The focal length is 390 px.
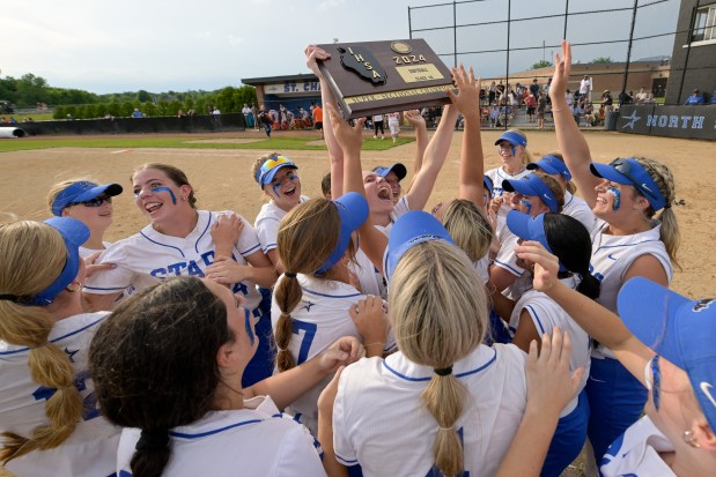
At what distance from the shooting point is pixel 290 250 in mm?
1786

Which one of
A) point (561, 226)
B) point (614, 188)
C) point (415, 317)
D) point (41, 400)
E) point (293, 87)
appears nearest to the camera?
point (415, 317)

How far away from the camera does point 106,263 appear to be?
2549 mm

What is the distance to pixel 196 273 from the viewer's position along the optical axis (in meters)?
2.70

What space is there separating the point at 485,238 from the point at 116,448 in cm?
209

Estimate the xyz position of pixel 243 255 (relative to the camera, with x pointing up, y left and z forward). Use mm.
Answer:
(-135, 888, 2994)

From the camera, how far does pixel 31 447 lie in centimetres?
154

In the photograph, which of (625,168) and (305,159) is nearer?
(625,168)

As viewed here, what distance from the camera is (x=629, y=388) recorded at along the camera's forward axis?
2088 mm

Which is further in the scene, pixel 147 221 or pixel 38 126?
pixel 38 126

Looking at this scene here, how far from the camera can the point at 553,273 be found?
5.11 ft

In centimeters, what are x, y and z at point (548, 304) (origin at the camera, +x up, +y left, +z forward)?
(-31, -90, 182)

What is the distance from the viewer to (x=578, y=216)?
3.37 meters

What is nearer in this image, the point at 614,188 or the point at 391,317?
the point at 391,317

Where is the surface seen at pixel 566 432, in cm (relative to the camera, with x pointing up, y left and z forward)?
(-79, -85, 158)

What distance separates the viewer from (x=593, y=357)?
2111mm

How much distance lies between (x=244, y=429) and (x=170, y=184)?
85.0 inches

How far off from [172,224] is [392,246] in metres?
1.95

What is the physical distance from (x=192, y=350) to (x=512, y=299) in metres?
2.08

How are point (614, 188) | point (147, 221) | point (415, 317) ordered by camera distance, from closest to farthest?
point (415, 317) < point (614, 188) < point (147, 221)

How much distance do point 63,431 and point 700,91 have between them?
23500 mm

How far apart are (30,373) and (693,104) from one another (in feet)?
69.3

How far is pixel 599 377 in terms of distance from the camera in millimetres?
2115
